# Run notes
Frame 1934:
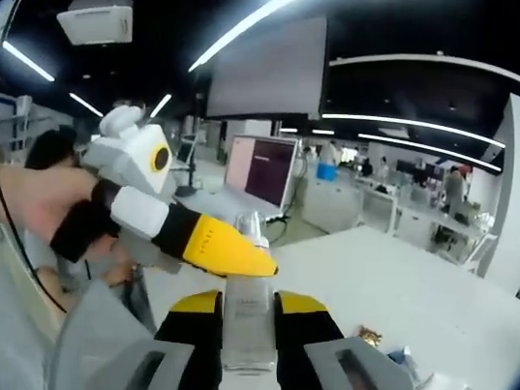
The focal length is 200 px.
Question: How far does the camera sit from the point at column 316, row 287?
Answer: The z-distance from the camera to the point at column 316, row 287 is 51.2 cm.

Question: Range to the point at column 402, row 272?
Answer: The point at column 402, row 272 sits 60.9 cm from the camera.

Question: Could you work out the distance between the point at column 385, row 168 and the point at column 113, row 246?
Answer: From the point at column 385, row 168 to the point at column 113, row 246 it is 504.1 cm.

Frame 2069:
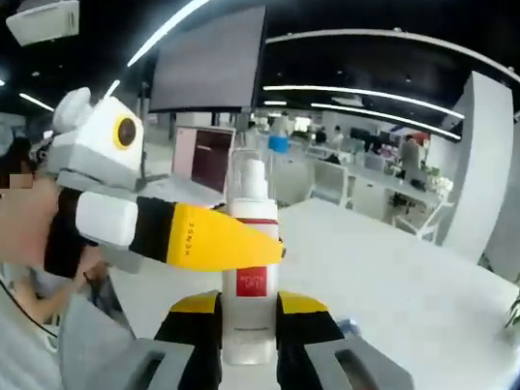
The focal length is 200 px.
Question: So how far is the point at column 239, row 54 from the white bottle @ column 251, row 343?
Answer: The actual distance between the point at column 239, row 54 and the white bottle @ column 251, row 343 is close to 61.2 cm.

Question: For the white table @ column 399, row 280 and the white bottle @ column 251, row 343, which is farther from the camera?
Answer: Between the white table @ column 399, row 280 and the white bottle @ column 251, row 343, the one lying at greater depth is the white table.

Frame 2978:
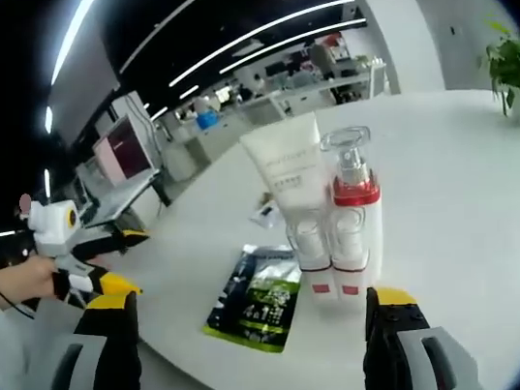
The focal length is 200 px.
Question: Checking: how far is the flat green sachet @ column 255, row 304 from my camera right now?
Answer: From the lens, the flat green sachet @ column 255, row 304 is about 23.3 cm away.

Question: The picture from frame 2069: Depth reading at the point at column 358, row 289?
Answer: The distance from the camera to the point at column 358, row 289 is 52.0 cm.

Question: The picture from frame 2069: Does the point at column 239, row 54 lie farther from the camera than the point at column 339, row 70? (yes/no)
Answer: no

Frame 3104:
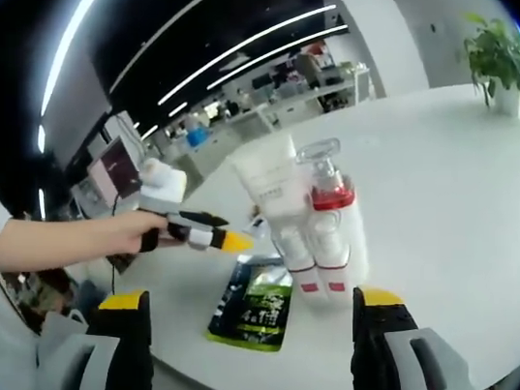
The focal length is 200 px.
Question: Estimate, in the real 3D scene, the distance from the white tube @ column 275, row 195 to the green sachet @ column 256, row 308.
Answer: As the crow flies, the white tube @ column 275, row 195 to the green sachet @ column 256, row 308 is 16.2 cm.

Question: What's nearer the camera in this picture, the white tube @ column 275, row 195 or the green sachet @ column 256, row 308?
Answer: Of the white tube @ column 275, row 195 and the green sachet @ column 256, row 308, the camera is closer to the white tube.

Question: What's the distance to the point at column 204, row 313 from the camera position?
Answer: The z-distance from the camera to the point at column 204, row 313 is 27.2 cm.

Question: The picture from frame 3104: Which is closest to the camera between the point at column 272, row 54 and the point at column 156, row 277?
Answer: Of the two, the point at column 272, row 54 and the point at column 156, row 277, the one nearest the camera is the point at column 156, row 277.

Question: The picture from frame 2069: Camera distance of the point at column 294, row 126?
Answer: In camera coordinates, the point at column 294, row 126 has a depth of 487.9 cm.

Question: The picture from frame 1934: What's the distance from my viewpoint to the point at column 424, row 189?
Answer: The picture puts the point at column 424, row 189 at a depth of 293.3 cm.

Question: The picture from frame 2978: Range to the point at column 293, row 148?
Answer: The distance from the camera to the point at column 293, row 148 is 15.1 cm.

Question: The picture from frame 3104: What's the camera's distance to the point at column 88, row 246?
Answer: From the lens, the point at column 88, row 246 is about 20.0 cm away.

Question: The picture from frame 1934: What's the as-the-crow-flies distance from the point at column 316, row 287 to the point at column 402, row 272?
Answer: The 3D distance between the point at column 316, row 287 and the point at column 402, row 272 comes to 40.8 cm.

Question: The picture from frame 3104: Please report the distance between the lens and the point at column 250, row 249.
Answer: The picture puts the point at column 250, row 249 at a depth of 36.7 cm.

